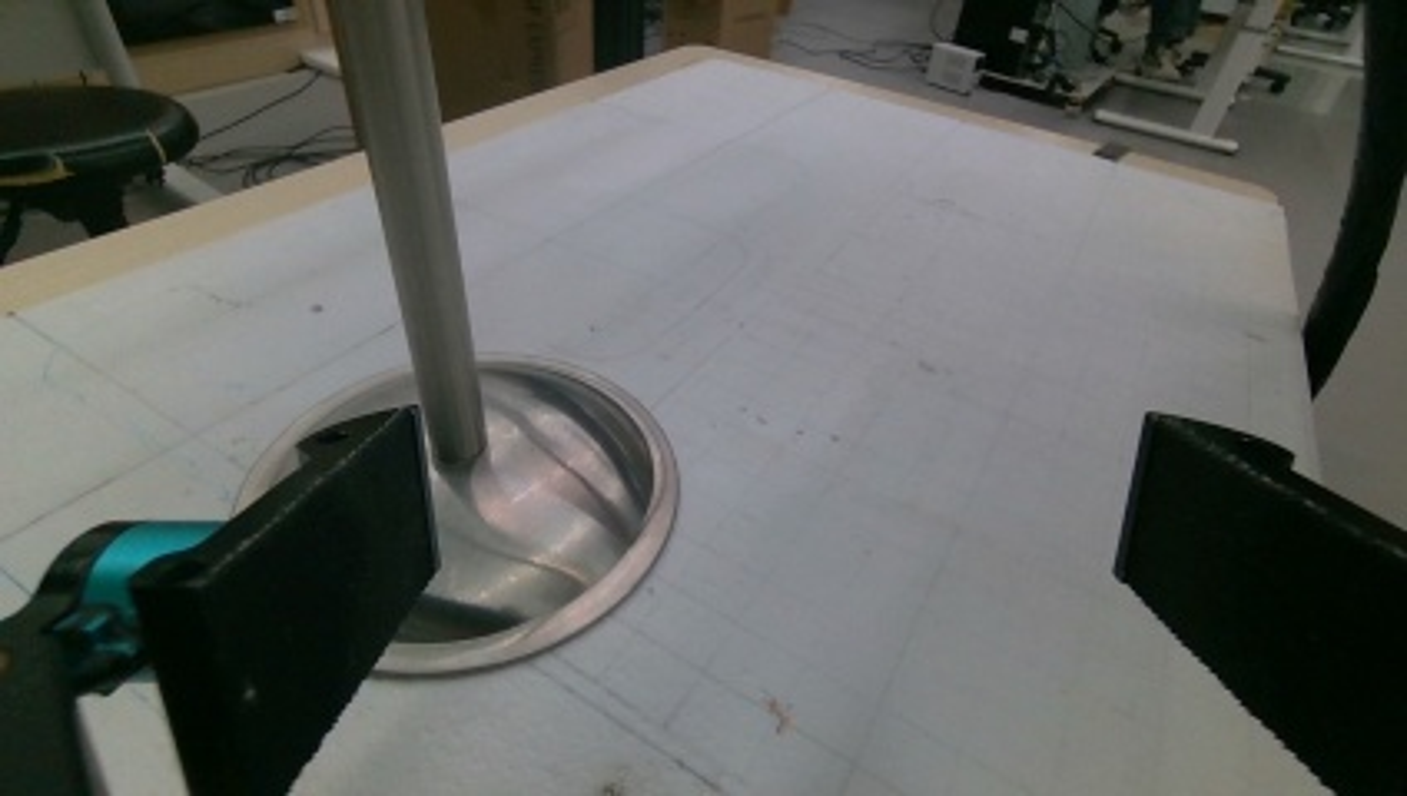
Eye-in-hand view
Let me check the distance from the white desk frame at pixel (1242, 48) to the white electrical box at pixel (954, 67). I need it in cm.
roughly 96.0 centimeters
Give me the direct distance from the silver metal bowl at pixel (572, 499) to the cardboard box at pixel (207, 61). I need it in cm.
roughly 252.4 centimeters
